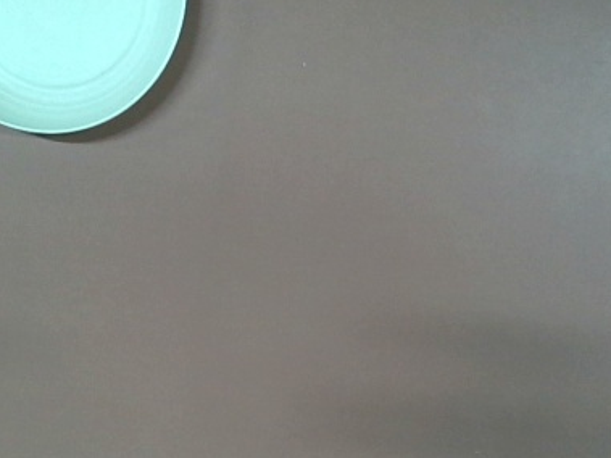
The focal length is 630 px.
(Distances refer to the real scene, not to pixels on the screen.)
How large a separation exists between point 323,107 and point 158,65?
0.137 metres

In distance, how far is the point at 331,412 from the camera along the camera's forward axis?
1.847ft

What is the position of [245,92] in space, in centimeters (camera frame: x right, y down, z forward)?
(-5.0, -11.2, 52.6)

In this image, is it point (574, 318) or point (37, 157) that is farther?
point (574, 318)

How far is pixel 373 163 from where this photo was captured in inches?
21.16

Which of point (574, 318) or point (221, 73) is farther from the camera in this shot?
point (574, 318)

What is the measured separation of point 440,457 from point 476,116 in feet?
1.003

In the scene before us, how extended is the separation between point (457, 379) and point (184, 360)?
0.247 m

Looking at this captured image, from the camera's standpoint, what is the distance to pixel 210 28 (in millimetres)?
519

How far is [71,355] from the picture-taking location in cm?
54.7

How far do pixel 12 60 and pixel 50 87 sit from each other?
38mm

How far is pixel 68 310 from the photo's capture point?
0.542 m

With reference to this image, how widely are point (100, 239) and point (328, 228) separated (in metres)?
0.198

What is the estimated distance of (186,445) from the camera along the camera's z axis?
1.845 feet

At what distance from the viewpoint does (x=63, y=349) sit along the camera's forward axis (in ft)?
1.793

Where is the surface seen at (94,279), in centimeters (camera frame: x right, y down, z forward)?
(-18.7, 4.5, 54.0)

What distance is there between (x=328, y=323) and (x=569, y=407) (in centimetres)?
23.4

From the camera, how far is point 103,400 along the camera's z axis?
0.554 metres

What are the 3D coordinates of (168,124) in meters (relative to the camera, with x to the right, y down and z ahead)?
(-0.116, -0.087, 0.527)

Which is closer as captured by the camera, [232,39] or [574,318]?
[232,39]

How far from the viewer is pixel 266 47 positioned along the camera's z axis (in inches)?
20.57
